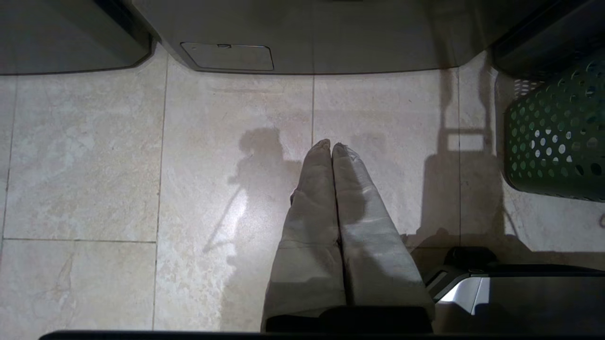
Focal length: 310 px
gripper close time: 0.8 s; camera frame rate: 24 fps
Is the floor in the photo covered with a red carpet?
No, the floor is covered with pale tiles.

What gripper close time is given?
The gripper close time is 0.8 s.

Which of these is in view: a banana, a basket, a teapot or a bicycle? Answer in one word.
Basket

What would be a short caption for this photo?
Gripper above a pale tiled floor

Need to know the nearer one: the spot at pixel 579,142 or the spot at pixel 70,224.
the spot at pixel 579,142

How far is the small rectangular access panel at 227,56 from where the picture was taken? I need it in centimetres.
roughly 60 cm

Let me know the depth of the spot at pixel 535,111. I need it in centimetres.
roughly 58 cm

